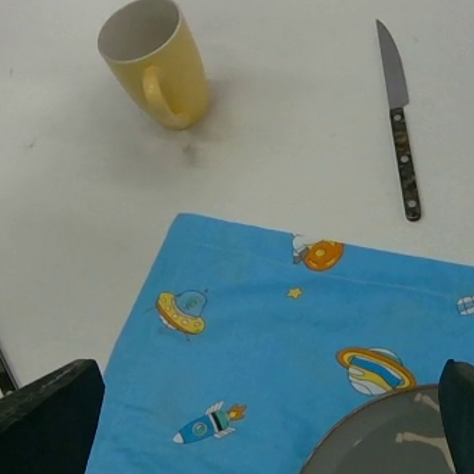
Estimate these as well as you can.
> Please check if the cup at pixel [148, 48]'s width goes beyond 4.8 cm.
yep
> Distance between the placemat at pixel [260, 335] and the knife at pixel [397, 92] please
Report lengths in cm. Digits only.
25.7
